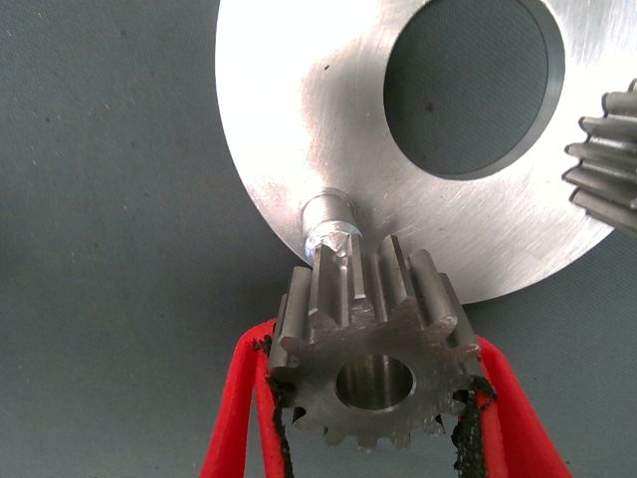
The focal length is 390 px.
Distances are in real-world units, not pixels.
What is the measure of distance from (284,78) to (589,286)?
13.4 centimetres

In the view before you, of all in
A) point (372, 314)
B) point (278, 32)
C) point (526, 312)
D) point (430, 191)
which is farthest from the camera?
point (526, 312)

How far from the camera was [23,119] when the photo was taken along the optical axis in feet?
0.358

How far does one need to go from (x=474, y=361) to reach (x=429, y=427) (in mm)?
19

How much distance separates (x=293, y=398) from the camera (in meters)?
0.078

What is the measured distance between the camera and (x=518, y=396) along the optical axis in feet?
0.232

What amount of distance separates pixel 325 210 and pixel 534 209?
67mm

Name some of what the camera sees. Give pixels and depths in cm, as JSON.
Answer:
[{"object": "short bare peg", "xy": [328, 224], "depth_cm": 10.1}, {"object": "smaller gear", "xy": [372, 369], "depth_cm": 8.3}, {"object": "plate", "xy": [299, 119], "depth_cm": 10.7}]

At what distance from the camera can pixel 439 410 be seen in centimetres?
8.0

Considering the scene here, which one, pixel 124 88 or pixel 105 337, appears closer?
pixel 124 88

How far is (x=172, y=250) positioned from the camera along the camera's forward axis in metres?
0.127

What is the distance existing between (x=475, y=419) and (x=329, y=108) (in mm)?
82

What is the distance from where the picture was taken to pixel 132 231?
4.87 inches

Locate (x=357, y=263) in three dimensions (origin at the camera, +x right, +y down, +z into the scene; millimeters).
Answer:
(7, 4, 79)

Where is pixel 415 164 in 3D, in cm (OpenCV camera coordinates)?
(2.8, -2.4, 11.9)

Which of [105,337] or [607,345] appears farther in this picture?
[607,345]

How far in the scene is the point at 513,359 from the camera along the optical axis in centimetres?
15.7

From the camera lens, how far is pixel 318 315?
0.070m
